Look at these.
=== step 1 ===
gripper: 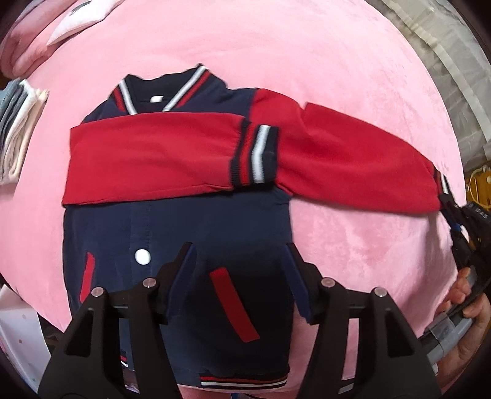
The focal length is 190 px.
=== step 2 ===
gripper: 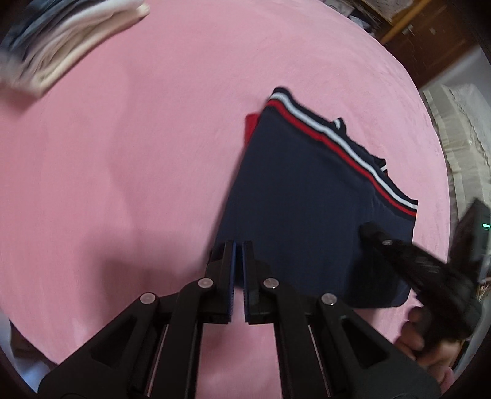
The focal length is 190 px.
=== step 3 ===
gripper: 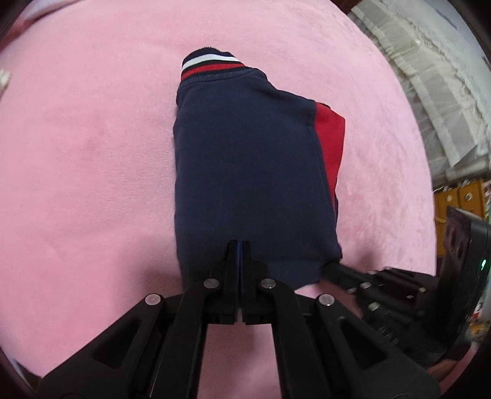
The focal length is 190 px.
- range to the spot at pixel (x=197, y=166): 5 inches
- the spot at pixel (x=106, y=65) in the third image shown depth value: 6 inches
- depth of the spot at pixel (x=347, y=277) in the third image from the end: 8 inches
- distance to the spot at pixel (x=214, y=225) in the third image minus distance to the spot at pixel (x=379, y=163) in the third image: -3 inches
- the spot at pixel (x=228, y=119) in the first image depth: 8 inches
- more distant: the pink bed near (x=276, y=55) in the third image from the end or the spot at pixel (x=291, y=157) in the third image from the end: the pink bed near (x=276, y=55) in the third image from the end
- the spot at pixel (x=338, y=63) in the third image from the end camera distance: 10 inches
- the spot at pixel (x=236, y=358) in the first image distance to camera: 6 inches
